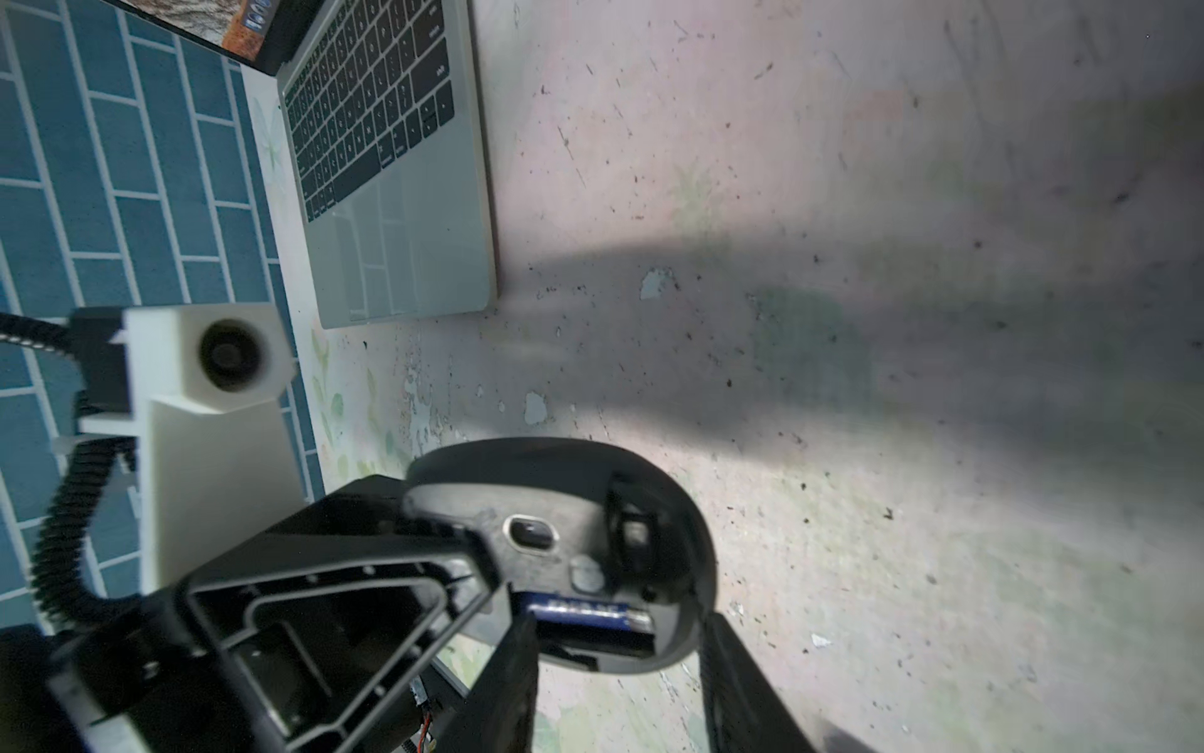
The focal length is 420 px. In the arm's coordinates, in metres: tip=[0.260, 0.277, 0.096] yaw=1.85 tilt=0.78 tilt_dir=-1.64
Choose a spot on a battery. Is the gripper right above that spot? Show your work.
Battery: at (562, 610)
Where the gripper would land: (627, 617)
Error right in the image ≈ -0.014 m
Error up in the image ≈ -0.002 m
Image right, in the arm's axes = (cos(yaw), sin(yaw)) = (cos(1.85), sin(1.85)) = (-0.276, 0.961)
Image up, in the arm's axes = (-sin(yaw), cos(yaw)) = (-0.961, -0.276)
Move = error right × image right + error up × image up = -0.014 × (-0.276, 0.961) + (-0.002) × (-0.961, -0.276) = (0.006, -0.013) m
New position = tip + move = (0.260, 0.277) + (0.006, -0.013) = (0.266, 0.264) m
Length of the move = √(0.006² + (-0.013)²) = 0.014 m
Lined up (within 0.02 m)? 0.014 < 0.02, so yes
